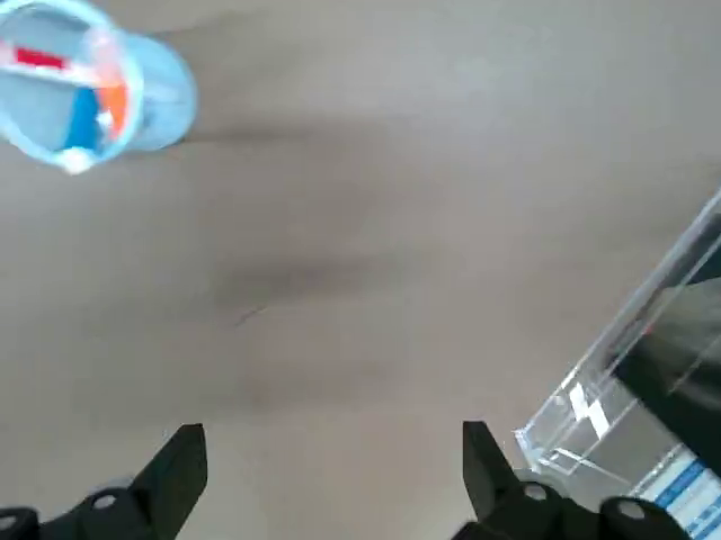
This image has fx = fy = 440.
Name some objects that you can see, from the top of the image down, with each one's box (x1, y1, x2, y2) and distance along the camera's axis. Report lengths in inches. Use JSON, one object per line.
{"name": "light blue cup", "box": [0, 0, 197, 173], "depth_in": 10.7}
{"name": "orange marker", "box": [90, 33, 128, 138], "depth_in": 10.6}
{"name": "blue marker", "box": [61, 87, 103, 174], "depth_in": 10.0}
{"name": "clear plastic box", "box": [515, 190, 721, 539], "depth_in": 17.1}

